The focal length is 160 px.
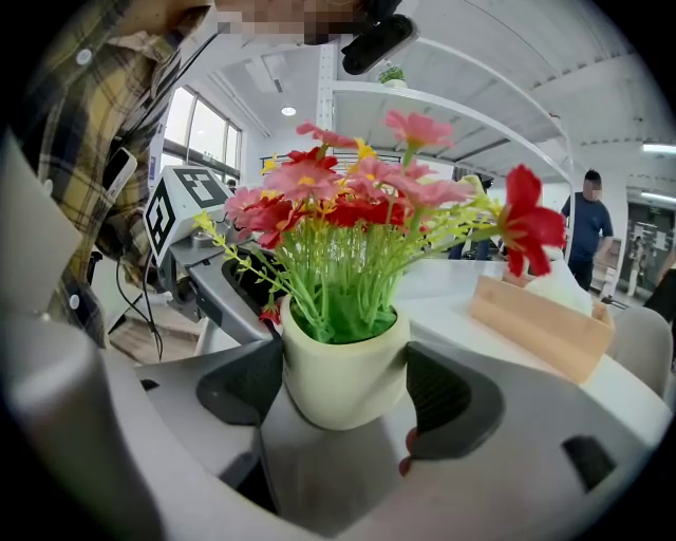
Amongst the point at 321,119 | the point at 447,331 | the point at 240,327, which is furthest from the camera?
the point at 321,119

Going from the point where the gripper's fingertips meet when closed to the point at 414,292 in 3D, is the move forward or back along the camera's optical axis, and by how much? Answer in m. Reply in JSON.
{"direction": "forward", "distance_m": 0.539}

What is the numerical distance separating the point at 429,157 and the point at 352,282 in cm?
138.3

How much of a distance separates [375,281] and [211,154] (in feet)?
20.80

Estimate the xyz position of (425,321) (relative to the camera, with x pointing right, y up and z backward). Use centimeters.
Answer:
(14.8, -9.4, -25.4)

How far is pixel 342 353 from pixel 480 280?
0.30 metres

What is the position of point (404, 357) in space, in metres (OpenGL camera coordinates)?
(0.036, -0.051, -0.081)

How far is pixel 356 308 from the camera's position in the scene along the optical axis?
0.09 metres

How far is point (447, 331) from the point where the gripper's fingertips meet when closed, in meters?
0.22

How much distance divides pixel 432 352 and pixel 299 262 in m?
0.08

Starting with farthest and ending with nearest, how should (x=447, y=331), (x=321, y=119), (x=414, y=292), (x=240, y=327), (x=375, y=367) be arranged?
(x=414, y=292), (x=321, y=119), (x=447, y=331), (x=240, y=327), (x=375, y=367)

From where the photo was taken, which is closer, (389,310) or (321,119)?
(389,310)

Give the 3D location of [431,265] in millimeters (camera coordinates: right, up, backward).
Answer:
(624, 20, -1014)

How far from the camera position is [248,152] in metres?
4.93

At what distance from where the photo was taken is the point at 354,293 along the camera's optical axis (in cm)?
8.4

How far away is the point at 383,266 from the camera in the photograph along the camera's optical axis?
0.262ft

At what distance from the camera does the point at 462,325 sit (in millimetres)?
231

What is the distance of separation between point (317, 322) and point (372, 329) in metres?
0.03

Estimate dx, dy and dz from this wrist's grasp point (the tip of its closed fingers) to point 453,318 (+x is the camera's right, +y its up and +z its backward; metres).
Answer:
(0.217, -0.040, -0.148)

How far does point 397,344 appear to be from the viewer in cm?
7.7

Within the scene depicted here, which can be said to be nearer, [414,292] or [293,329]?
[293,329]

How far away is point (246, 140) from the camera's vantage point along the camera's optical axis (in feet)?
15.27

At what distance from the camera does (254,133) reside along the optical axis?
489.2cm

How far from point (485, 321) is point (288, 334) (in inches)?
12.94

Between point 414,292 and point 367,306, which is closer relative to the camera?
point 367,306

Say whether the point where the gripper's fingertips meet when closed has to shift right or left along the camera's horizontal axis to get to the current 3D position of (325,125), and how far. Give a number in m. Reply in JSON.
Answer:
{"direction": "left", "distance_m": 0.042}

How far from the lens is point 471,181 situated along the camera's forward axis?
20.28 inches
